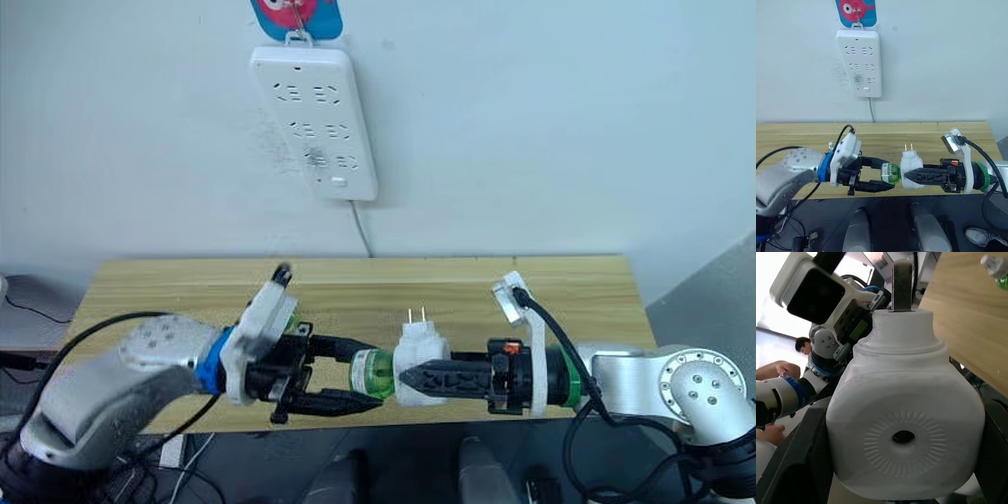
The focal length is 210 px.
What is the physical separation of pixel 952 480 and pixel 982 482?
11 mm

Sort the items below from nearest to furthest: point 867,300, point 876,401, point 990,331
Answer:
point 876,401, point 867,300, point 990,331

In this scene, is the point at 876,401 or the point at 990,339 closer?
the point at 876,401

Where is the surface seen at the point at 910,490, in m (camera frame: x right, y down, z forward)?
(0.011, 0.045, 0.080)

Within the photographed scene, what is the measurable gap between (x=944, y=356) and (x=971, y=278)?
1.473ft

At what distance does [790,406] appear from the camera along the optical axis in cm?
31.2

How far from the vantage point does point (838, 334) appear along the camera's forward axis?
178mm

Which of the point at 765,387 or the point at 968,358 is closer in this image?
the point at 765,387

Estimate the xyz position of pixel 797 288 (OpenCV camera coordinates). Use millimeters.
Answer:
(-60, -63, 144)

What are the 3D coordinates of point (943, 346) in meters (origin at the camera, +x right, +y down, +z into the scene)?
(0.022, -0.011, 0.074)

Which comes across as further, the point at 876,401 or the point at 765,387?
the point at 765,387

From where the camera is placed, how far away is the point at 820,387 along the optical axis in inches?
13.63

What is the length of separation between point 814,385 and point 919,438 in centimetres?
29.7

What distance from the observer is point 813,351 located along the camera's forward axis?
31.3cm

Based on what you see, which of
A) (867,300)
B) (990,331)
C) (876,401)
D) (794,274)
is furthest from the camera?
(990,331)

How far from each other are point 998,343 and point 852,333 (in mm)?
261

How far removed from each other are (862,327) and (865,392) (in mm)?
118

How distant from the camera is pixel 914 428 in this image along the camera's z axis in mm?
73

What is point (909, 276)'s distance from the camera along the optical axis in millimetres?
76

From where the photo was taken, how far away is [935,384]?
0.065 metres

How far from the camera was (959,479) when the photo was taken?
79 millimetres

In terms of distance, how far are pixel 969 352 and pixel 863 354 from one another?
353mm

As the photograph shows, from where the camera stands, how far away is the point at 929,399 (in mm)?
67
